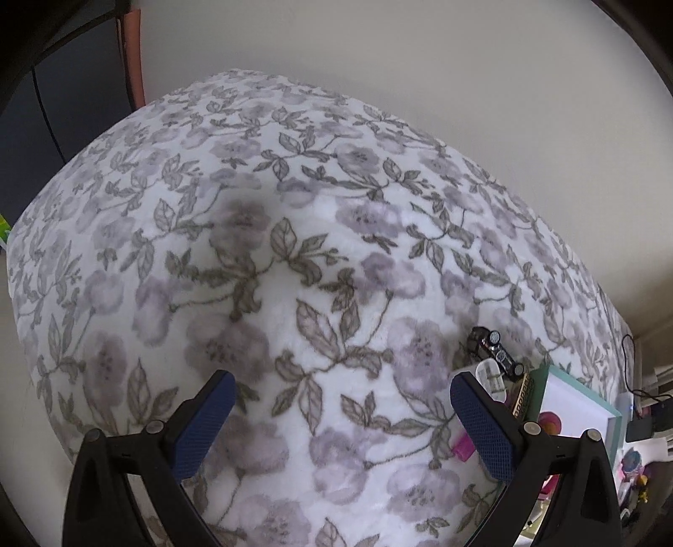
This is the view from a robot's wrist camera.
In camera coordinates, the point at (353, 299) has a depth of 8.9 inches.
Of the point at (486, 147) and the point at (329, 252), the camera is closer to the point at (329, 252).
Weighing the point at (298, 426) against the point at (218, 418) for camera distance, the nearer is the point at (218, 418).
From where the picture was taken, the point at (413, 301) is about 9.4 inches away.
